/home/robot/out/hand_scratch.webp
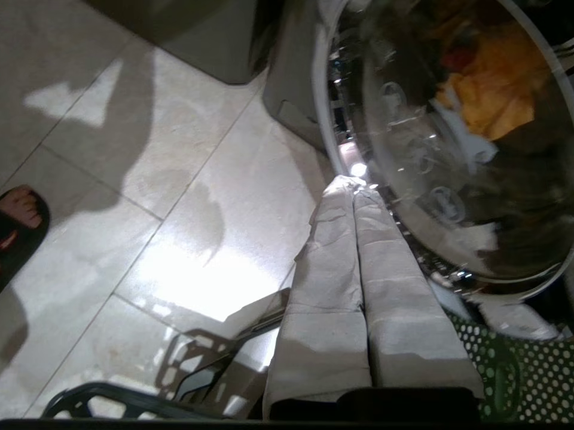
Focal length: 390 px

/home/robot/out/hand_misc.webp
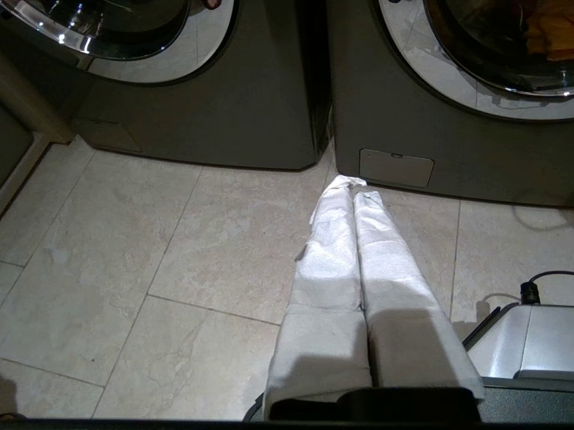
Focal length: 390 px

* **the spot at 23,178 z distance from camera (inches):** 55.3
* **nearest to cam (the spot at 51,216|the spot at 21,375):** spot at 21,375
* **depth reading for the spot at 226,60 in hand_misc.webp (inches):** 32.4
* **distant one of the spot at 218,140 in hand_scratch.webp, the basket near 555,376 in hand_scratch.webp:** spot at 218,140 in hand_scratch.webp
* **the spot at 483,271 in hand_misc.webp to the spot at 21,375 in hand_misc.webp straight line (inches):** 47.3
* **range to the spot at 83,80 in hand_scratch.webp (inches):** 46.5
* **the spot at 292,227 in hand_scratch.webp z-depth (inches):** 45.4
